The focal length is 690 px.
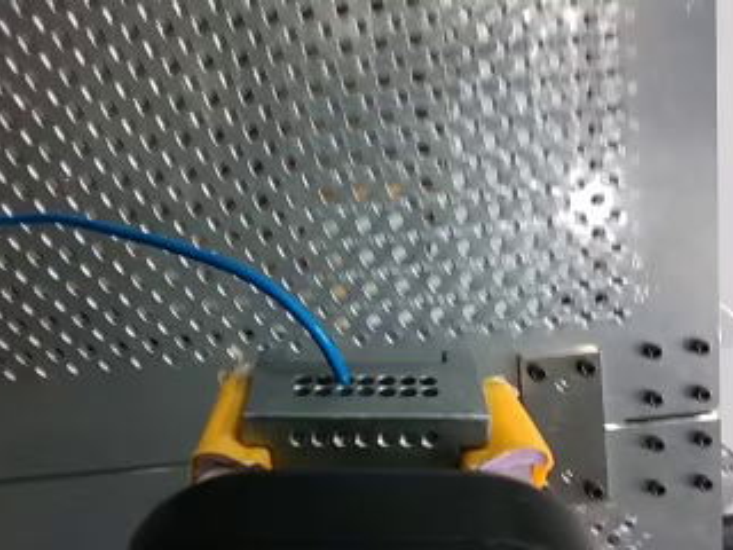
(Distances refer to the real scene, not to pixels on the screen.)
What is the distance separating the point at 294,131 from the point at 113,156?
0.108 metres

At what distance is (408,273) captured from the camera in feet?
1.384

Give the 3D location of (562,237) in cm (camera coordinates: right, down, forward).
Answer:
(11.9, -2.3, 42.0)

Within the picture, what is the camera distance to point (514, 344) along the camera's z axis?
0.430 meters

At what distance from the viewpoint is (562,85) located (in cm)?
40.5

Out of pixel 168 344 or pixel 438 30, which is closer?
pixel 438 30

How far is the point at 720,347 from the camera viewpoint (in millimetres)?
440

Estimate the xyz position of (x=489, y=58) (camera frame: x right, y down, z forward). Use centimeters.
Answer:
(7.0, -12.4, 40.2)

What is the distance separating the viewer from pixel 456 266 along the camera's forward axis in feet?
1.384

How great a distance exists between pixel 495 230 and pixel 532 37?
0.111 m

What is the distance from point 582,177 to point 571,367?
116 mm

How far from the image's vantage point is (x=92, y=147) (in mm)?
407

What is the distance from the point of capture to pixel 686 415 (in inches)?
17.33

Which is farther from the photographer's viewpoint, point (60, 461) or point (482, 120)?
point (60, 461)

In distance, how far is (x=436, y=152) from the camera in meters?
0.410

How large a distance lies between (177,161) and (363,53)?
0.411ft
